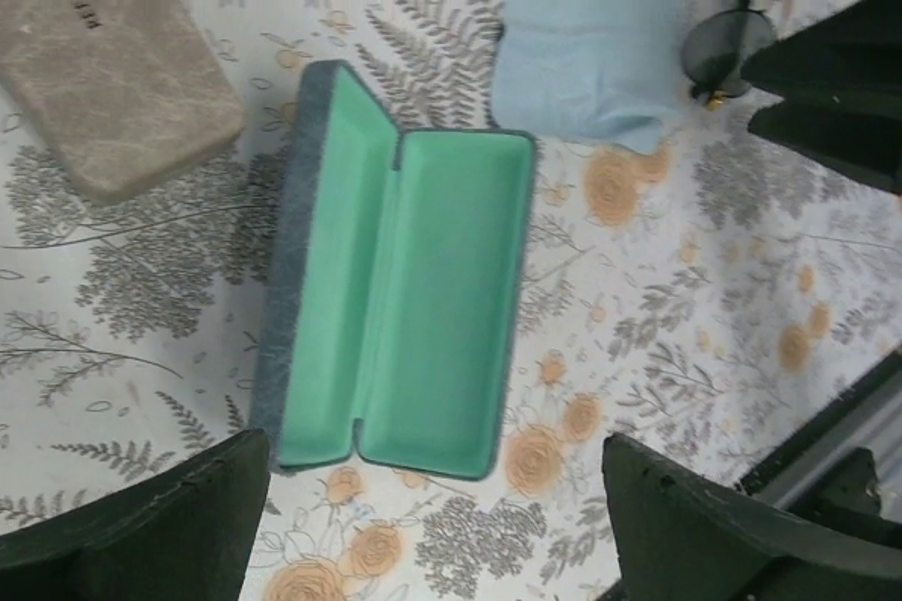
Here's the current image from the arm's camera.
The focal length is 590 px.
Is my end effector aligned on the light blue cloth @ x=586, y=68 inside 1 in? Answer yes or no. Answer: no
